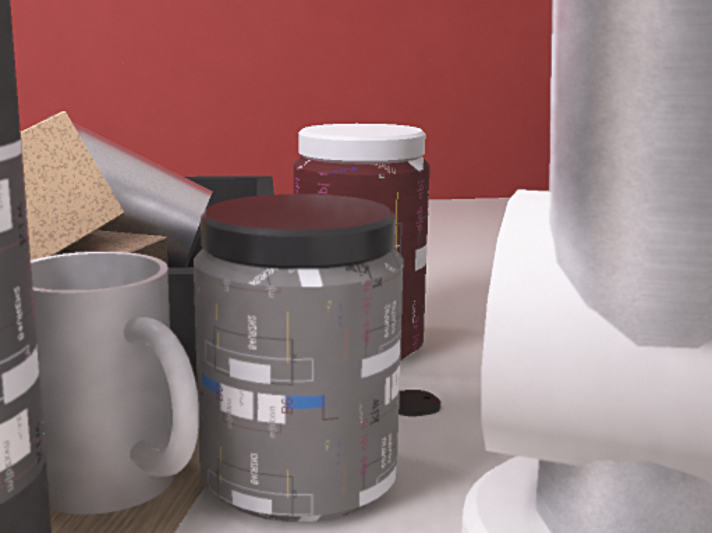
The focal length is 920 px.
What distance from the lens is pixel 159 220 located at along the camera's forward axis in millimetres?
565

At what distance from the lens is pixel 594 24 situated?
210 mm

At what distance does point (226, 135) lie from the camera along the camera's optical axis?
0.984 metres

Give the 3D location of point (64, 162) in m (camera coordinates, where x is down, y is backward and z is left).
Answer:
(-0.056, -0.484, 0.157)

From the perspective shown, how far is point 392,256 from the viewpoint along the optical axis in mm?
364

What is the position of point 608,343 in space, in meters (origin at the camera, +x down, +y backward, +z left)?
(0.021, -0.257, -0.069)

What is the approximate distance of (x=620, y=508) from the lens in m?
0.276

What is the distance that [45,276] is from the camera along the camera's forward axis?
0.390 m

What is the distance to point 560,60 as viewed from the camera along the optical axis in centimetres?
22.8

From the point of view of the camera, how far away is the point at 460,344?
22.64 inches

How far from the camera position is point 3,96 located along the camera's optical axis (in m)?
0.276

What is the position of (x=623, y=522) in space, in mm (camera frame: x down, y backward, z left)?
(76, -277, -79)
